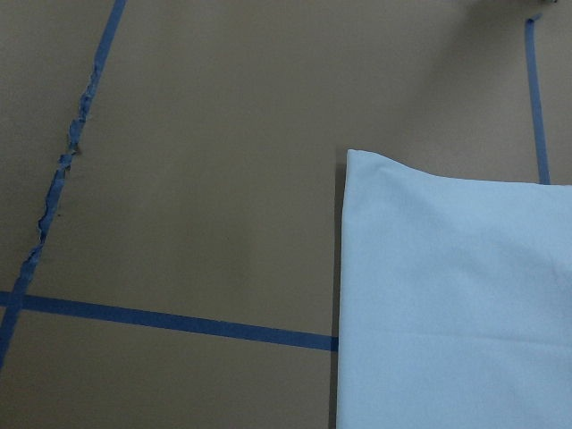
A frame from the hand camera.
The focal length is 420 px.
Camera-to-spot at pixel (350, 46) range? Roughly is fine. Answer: 39 cm.
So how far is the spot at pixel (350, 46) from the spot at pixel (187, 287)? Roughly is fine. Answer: 27 cm.
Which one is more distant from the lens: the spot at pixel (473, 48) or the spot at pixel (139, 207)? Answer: The spot at pixel (473, 48).
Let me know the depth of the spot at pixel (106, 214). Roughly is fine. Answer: 31 cm.
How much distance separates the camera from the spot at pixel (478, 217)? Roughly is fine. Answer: 35 cm.
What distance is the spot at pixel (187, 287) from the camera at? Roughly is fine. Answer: 30 cm.
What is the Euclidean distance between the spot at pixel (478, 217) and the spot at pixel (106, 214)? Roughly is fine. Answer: 30 cm.
